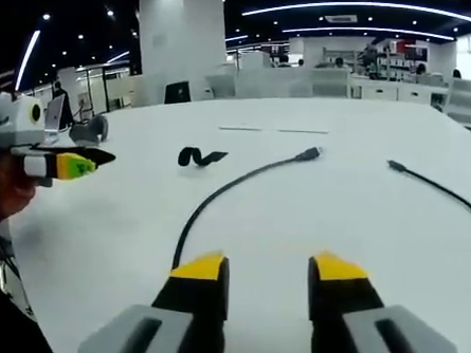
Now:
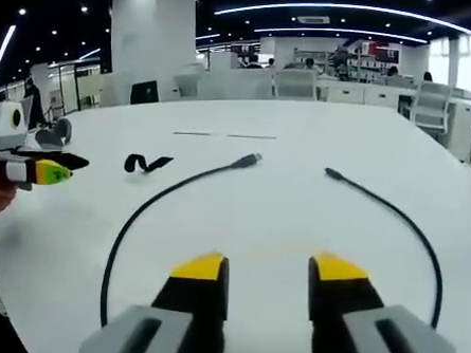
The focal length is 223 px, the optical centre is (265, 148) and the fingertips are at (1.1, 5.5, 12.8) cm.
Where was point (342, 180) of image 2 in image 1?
[405, 172]
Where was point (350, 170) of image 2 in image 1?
[408, 163]
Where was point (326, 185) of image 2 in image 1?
[384, 178]
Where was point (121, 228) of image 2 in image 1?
[184, 224]
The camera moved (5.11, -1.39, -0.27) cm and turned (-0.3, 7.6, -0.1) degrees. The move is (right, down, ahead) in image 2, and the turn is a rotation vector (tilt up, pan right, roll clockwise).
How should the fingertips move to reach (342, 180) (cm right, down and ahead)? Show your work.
Same point in image 1: (405, 172)
Lens distortion: too large to triangulate
Depth by eye ≈ 32.2 cm
Right of the camera ≈ 11.6 cm
Down from the camera ≈ 4.7 cm
Offset = (right, down, depth) - fingertips = (11.6, 4.7, 32.2) - (1.1, 5.5, 12.8) = (10.5, -0.8, 19.4) cm
If I closed now, would that point be between the fingertips? no
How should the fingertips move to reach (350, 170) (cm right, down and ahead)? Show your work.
Same point in image 1: (408, 163)
Lens distortion: too large to triangulate
Depth by eye ≈ 35.1 cm
Right of the camera ≈ 14.1 cm
Down from the camera ≈ 3.6 cm
Offset = (right, down, depth) - fingertips = (14.1, 3.6, 35.1) - (1.1, 5.5, 12.8) = (13.0, -1.9, 22.3) cm
If I closed now, would that point be between the fingertips? no
